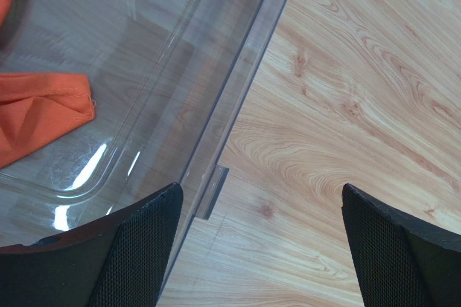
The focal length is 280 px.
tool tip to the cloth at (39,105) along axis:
0.07 metres
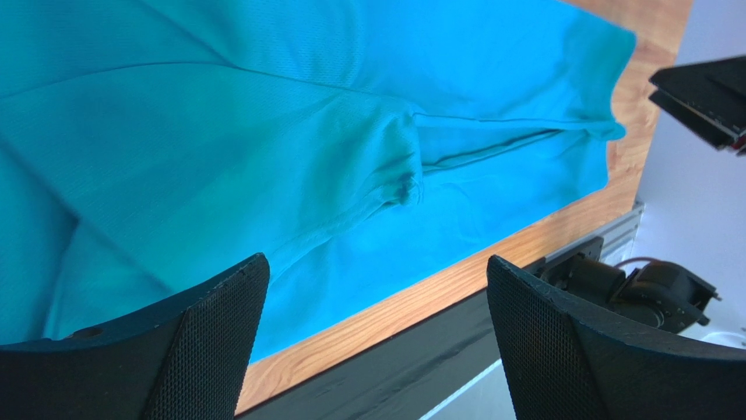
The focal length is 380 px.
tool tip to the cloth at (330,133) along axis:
0.09 metres
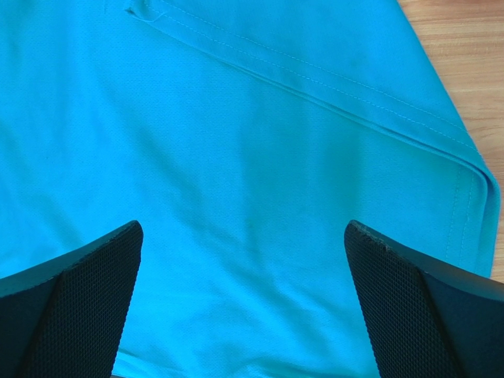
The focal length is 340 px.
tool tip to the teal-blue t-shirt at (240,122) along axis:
0.10 metres
